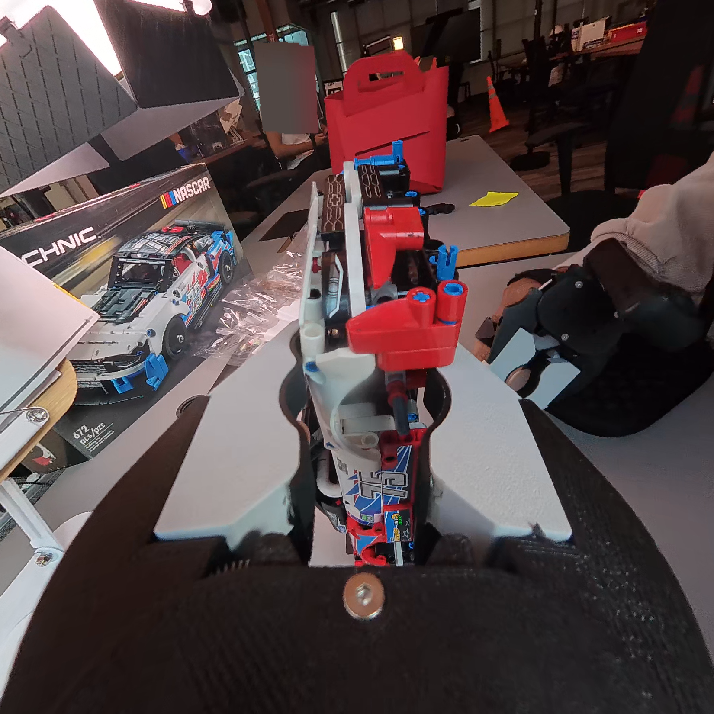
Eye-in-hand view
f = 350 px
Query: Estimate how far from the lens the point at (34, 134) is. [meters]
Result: 0.321 m
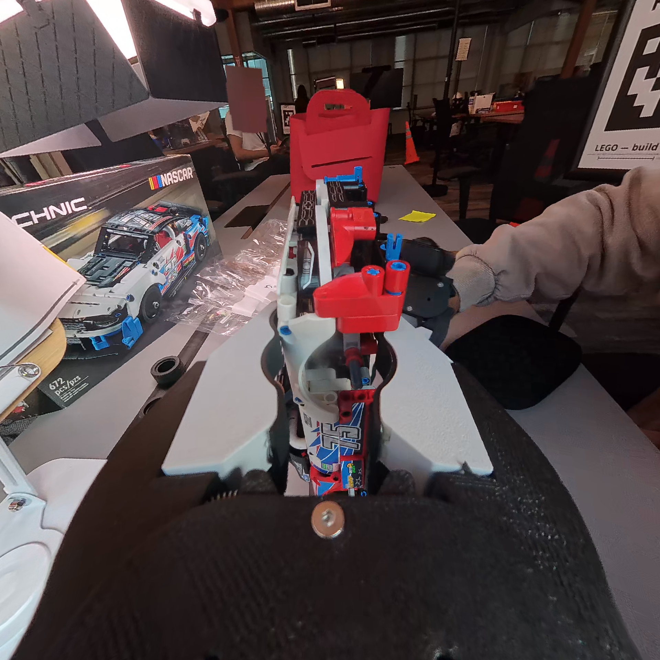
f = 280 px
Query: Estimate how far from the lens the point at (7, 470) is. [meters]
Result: 0.252 m
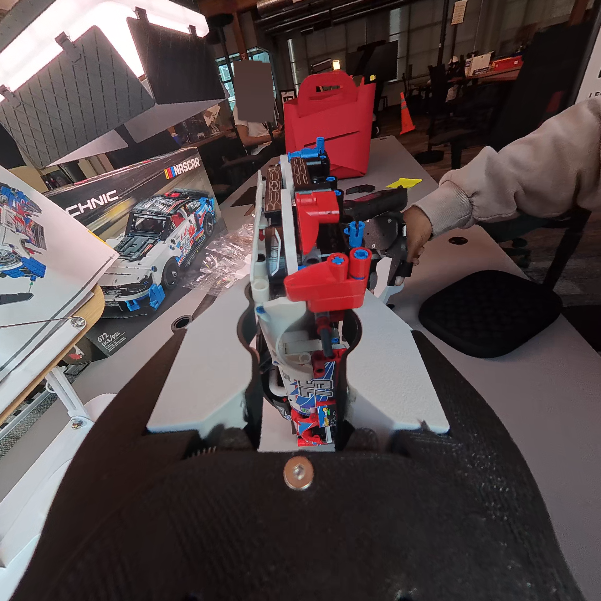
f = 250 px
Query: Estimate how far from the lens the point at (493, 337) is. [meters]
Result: 0.325 m
